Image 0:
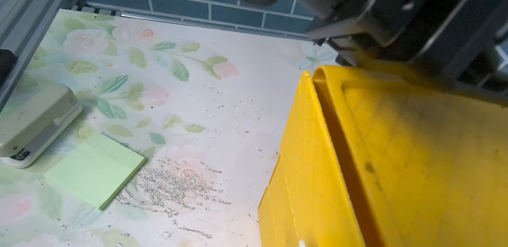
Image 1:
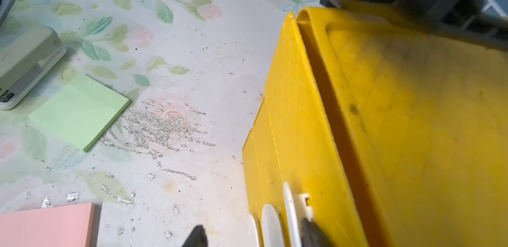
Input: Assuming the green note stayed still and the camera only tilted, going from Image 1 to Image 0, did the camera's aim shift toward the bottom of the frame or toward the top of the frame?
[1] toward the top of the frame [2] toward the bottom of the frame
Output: [1] toward the top of the frame
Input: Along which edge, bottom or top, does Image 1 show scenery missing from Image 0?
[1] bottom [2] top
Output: [1] bottom
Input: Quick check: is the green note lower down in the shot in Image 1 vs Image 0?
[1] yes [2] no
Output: [2] no
